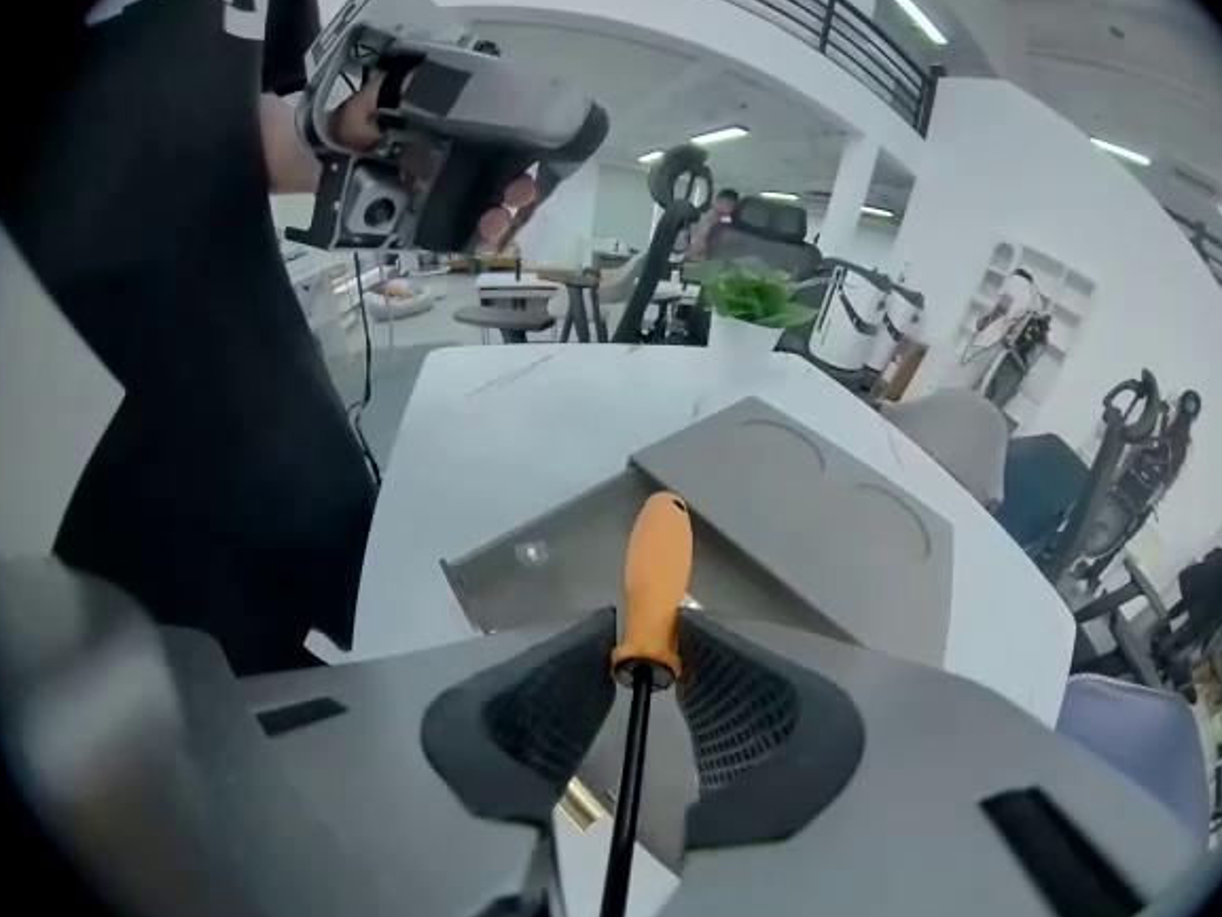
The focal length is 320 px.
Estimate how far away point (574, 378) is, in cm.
37.9
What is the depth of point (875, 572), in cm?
18.1
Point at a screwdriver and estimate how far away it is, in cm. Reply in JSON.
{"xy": [647, 666], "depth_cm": 9.2}
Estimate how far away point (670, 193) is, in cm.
58.6
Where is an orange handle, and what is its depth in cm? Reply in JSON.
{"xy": [661, 536], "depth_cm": 11.7}
